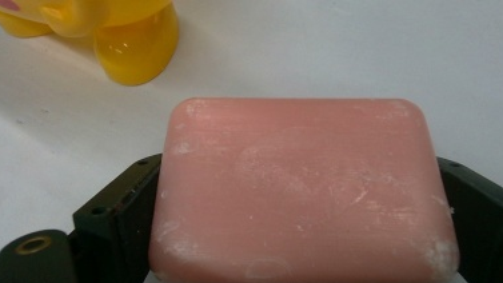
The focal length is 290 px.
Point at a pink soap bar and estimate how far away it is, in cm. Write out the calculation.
Location: (302, 203)
Edge pixels: (158, 192), (443, 192)
Apparent span = 443 - 158 = 285 px
True span ≈ 6.8 cm
Distance from the camera = focal length · true span / apparent span = 290 · 6.8 / 285 = 6.9 cm
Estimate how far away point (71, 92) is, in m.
0.121
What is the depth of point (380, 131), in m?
0.075
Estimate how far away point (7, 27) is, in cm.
13.0
